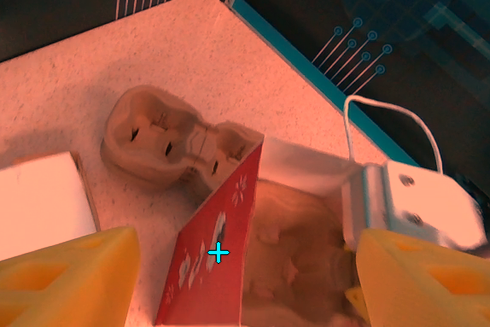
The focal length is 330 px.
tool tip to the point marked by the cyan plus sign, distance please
15.0 centimeters
